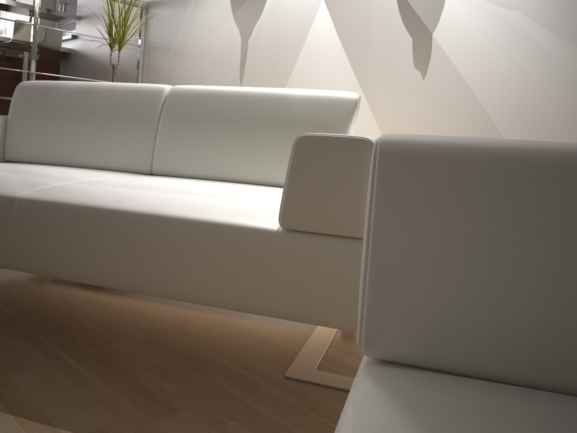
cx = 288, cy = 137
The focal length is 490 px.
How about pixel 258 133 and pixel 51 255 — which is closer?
pixel 51 255

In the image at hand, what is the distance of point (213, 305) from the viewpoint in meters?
1.07

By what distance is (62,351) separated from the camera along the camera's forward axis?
1.22 m

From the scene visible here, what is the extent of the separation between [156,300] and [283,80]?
4.74 ft

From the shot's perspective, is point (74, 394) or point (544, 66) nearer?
point (74, 394)

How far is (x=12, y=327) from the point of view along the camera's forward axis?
1348 millimetres

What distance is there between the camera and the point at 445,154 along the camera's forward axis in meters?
0.44

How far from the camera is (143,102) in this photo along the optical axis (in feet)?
6.16

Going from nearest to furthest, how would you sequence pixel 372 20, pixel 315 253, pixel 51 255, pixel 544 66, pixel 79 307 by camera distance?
pixel 315 253
pixel 51 255
pixel 79 307
pixel 544 66
pixel 372 20

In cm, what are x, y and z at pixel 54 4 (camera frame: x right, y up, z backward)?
(-244, 138, -514)

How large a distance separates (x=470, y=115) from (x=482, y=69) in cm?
19

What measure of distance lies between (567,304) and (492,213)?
9cm

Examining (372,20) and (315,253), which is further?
(372,20)

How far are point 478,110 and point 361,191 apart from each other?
122 cm

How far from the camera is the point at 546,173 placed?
0.41m

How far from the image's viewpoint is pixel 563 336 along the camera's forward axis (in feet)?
1.27

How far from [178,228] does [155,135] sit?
81 centimetres

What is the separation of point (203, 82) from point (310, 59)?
90 centimetres

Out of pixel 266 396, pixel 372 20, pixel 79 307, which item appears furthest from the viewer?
pixel 372 20

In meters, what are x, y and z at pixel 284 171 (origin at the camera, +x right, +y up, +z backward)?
(-0.01, -0.11, -1.65)

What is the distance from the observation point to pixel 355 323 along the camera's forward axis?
3.20 feet

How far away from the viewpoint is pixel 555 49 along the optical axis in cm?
181

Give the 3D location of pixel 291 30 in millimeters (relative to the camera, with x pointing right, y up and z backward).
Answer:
(14, 587, -2701)
